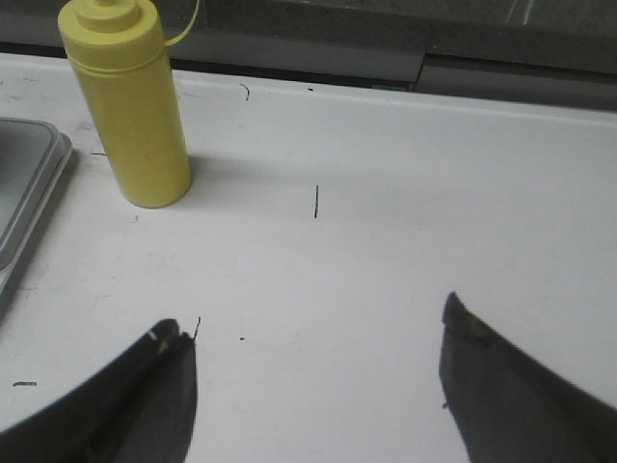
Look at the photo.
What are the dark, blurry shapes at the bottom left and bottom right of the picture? The gripper's fingers
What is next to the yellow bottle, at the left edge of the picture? A grey, tray-like metal object is next to the yellow bottle.
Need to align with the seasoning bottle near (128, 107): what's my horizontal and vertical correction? Left: 0.123 m, up: 0.030 m.
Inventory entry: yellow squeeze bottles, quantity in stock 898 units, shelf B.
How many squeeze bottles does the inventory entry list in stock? 898 units
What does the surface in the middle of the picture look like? It is a flat white surface with a few short black marks on it.
